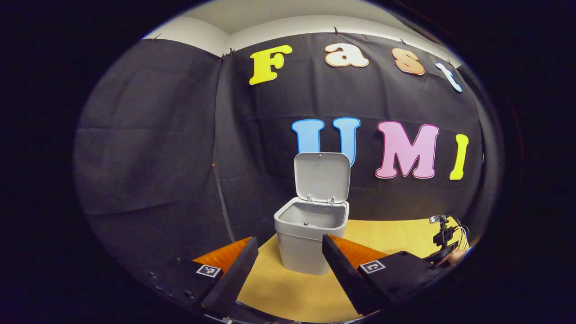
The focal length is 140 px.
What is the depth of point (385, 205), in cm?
64.8
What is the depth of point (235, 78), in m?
0.72
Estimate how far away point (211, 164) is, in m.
0.70
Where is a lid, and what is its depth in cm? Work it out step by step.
Pixel: (321, 168)
Opposite edges: (294, 177), (349, 177)
Size in the image = 349 - 294 = 55 px
True size ≈ 19.7 cm
Distance = focal length · true size / size in the image = 140 · 19.7 / 55 = 50.1 cm
